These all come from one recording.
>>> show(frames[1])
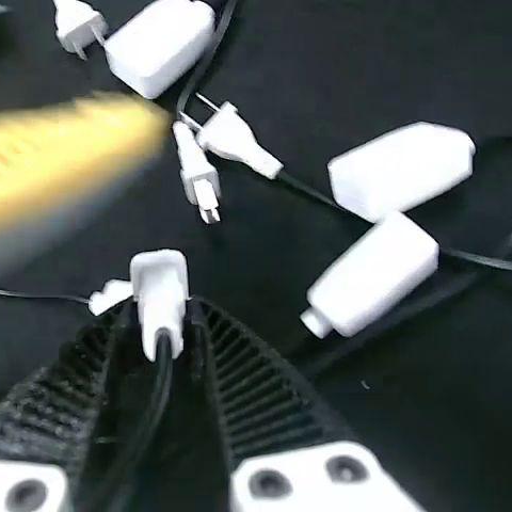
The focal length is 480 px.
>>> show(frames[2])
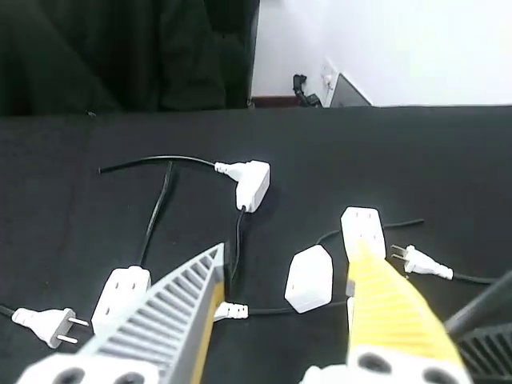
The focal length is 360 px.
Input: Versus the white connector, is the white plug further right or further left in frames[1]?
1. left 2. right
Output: 2.
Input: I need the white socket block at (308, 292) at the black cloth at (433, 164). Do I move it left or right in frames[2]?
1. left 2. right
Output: 2.
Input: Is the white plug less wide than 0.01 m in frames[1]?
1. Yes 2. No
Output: 2.
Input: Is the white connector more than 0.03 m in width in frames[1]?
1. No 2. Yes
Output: 1.
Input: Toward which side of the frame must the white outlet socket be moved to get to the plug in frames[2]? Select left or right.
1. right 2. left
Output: 2.
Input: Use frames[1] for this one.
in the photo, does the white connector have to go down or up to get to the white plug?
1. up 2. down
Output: 2.
